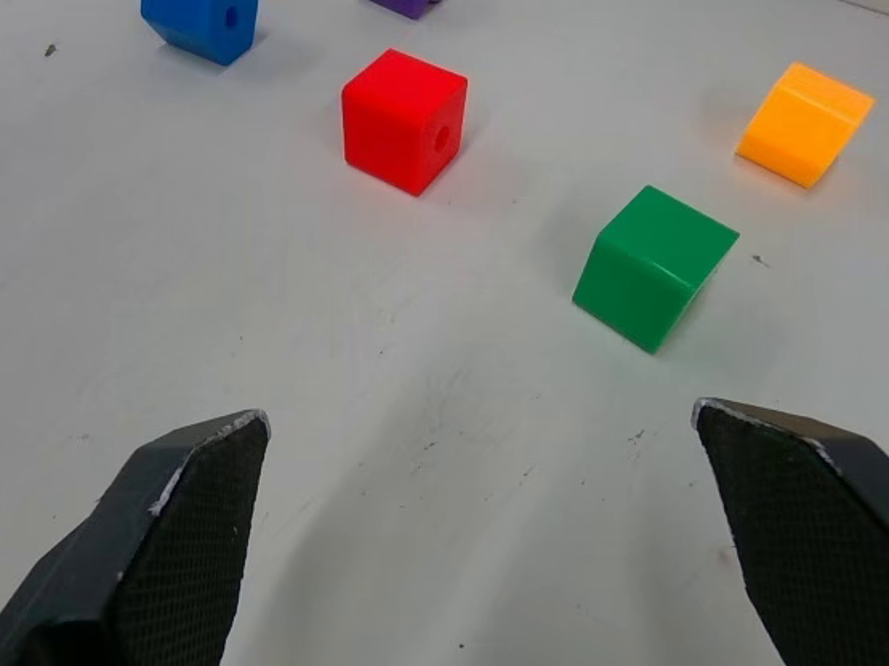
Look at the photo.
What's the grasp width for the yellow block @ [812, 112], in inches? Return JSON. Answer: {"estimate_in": 1.2}
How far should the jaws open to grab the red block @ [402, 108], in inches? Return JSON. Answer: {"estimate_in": 1.6}
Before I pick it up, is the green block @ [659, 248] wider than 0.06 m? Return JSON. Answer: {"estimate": false}
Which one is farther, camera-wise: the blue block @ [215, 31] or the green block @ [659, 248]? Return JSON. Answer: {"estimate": "blue block"}
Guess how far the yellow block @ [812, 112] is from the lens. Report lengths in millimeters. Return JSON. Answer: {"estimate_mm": 204}
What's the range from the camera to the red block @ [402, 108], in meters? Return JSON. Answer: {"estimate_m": 0.184}
